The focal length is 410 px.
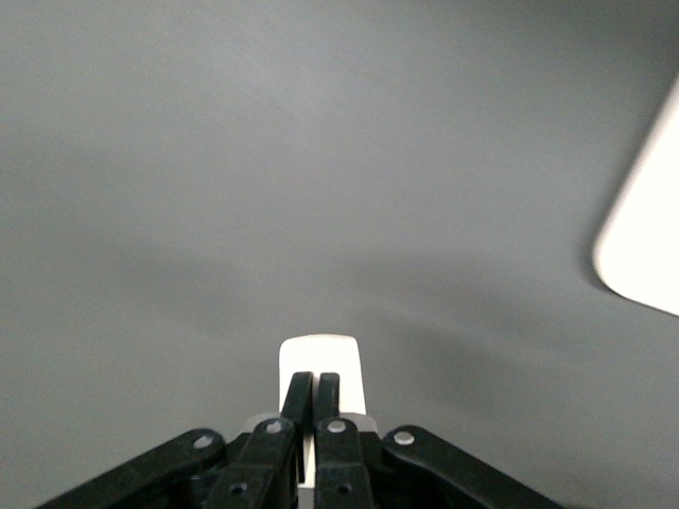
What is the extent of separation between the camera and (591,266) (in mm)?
331

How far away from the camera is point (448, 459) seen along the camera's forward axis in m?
0.103

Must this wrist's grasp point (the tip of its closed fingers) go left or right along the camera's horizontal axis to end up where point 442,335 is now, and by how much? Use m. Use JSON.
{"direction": "right", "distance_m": 0.097}

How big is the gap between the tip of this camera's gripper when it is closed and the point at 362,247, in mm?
197

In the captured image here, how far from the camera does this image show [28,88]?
1.126 ft

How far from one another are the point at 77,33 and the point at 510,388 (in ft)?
1.541

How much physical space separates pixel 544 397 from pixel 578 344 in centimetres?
5.6

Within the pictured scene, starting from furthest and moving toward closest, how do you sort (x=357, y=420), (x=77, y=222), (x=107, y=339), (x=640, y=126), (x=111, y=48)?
1. (x=107, y=339)
2. (x=77, y=222)
3. (x=111, y=48)
4. (x=640, y=126)
5. (x=357, y=420)

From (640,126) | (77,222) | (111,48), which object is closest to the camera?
(640,126)

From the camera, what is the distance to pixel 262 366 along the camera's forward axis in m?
0.381

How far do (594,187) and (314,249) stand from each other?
22.7cm

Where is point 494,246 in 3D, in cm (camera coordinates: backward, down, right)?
(-33.5, -1.0, 12.4)

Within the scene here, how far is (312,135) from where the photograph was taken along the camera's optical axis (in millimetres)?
329

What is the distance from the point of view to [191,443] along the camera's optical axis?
0.110 m

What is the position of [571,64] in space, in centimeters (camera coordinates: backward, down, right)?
(-29.9, -14.3, 16.8)

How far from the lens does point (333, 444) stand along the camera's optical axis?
0.111m

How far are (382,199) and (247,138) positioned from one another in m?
0.121

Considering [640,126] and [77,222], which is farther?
[77,222]

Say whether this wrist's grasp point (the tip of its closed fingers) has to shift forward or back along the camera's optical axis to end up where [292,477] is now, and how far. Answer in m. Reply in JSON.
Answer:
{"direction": "back", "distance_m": 0.048}

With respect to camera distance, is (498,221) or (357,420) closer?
(357,420)

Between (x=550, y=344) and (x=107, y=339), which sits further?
(x=107, y=339)

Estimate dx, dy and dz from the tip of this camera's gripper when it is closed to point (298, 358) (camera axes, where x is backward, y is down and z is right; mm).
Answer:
(-17, -18, -9)

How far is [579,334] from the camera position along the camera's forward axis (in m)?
0.345

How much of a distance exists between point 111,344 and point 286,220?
0.213 meters

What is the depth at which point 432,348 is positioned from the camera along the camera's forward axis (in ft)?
1.183

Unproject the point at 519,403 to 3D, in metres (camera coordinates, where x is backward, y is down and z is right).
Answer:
(-0.364, 0.129, 0.157)

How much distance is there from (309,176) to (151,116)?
141 millimetres
